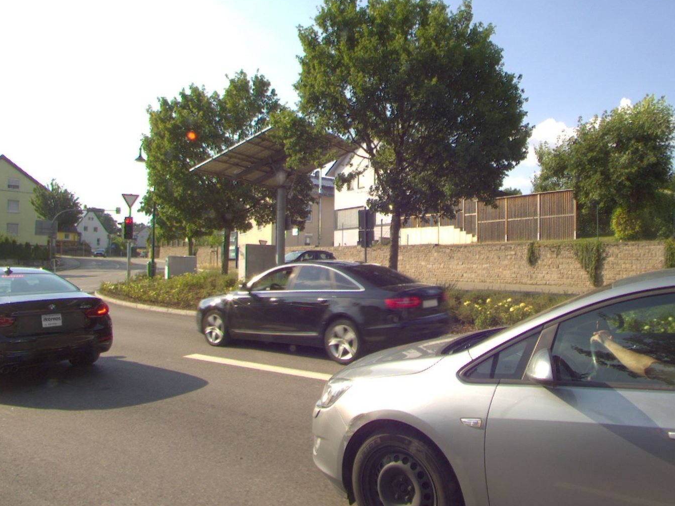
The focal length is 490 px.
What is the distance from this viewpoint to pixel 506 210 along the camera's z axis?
89.5ft

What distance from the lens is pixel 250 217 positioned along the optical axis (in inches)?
772

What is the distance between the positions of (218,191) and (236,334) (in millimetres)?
14635

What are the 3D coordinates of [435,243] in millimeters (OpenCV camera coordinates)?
(6548, -627, 32196)

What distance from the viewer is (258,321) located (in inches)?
318

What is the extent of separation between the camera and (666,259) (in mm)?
18205

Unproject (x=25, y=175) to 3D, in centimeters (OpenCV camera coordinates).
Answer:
(-3864, -936, 6610)

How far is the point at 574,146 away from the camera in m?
20.3

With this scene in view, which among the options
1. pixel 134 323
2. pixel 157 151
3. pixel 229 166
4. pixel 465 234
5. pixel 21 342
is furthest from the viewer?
pixel 465 234

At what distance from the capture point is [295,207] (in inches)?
795

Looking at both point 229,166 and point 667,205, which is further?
point 667,205

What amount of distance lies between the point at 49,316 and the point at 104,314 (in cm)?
69

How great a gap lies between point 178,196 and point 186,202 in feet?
1.13

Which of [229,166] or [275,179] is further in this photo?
[275,179]

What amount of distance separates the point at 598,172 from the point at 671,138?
4556 mm

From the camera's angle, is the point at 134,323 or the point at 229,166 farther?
the point at 229,166

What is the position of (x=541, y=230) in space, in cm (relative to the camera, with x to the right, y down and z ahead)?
(1099, -117, 2542)

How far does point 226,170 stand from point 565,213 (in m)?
17.3

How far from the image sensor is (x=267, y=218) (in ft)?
73.4

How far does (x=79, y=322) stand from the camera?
21.6 ft

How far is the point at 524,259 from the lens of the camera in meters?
23.8

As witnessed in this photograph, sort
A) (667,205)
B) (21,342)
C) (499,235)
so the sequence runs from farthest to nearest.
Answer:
(499,235)
(667,205)
(21,342)

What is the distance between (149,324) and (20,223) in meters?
64.1
